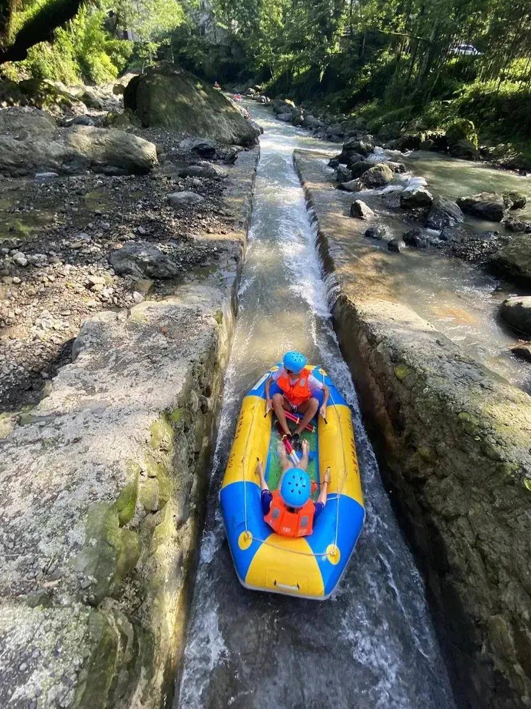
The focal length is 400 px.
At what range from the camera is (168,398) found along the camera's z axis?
3783 millimetres

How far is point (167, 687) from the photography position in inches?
109

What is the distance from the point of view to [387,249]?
877 centimetres

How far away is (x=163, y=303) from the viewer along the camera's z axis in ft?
18.4

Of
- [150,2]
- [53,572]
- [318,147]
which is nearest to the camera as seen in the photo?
[53,572]

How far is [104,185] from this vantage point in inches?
366

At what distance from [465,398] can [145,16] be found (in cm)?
3518

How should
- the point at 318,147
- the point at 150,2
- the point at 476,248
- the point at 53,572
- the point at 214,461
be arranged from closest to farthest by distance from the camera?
the point at 53,572
the point at 214,461
the point at 476,248
the point at 318,147
the point at 150,2

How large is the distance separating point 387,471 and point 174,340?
2881 mm

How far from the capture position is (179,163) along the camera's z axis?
12079 millimetres

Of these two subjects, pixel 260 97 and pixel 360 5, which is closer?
pixel 360 5

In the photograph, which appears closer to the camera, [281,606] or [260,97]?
[281,606]

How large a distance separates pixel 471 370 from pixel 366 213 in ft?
22.7

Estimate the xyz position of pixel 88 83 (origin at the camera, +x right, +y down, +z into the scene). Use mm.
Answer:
(-10334, -15820, 22688)

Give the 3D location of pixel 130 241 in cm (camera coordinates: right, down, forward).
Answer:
(-241, -201, 700)

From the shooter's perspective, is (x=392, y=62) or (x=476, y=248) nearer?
(x=476, y=248)

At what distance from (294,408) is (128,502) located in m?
2.52

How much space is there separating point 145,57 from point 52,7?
66.8 feet

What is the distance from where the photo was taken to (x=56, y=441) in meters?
3.13

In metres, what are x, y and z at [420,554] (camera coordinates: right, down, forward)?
(1.44, 1.84, 3.73)

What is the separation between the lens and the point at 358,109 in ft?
85.7

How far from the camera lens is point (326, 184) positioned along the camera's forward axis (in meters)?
12.6

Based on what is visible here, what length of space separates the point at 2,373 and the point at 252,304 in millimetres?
4101
